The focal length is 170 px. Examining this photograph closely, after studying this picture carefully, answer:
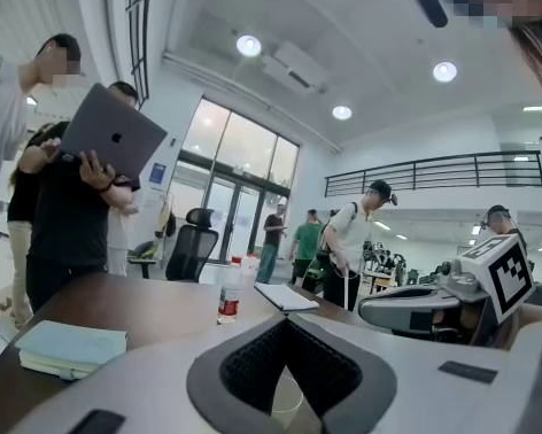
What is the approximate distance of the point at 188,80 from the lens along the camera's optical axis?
357.1cm

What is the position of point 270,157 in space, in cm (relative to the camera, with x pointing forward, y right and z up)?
(510.7, -2.9, 178.2)

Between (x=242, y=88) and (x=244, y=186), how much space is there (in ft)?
8.383

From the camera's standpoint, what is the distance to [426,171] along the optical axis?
3.202 metres

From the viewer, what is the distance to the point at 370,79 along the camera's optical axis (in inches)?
131.69

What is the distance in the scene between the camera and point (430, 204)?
302.8 cm

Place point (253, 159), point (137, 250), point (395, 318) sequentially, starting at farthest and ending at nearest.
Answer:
point (253, 159), point (137, 250), point (395, 318)

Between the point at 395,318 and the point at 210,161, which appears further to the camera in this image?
the point at 210,161

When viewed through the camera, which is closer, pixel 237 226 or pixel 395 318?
pixel 395 318

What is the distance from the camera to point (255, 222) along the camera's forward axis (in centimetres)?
486.4

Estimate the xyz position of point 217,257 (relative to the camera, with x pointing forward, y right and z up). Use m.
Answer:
(4.244, -1.361, -1.021)

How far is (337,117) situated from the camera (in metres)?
4.471

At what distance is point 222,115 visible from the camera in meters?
4.335

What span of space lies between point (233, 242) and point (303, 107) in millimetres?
4420

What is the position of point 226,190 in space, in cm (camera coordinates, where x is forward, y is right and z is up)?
(446.1, -115.0, 70.7)

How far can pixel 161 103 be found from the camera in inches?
128.30

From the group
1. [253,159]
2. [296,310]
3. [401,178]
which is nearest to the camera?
[296,310]

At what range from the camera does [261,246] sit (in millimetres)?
4939

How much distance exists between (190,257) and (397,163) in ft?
16.413

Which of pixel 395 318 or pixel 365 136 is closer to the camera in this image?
pixel 395 318

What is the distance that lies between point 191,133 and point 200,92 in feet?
3.686

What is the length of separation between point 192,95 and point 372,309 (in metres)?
5.106

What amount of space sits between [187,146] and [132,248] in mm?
2572
